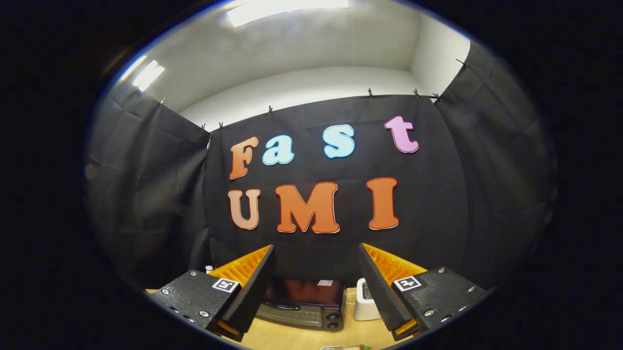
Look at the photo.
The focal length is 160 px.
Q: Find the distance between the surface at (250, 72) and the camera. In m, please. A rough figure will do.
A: ~1.7 meters
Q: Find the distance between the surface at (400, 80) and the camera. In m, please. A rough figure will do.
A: ~1.5 meters
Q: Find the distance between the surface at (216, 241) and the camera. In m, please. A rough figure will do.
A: ~0.9 meters
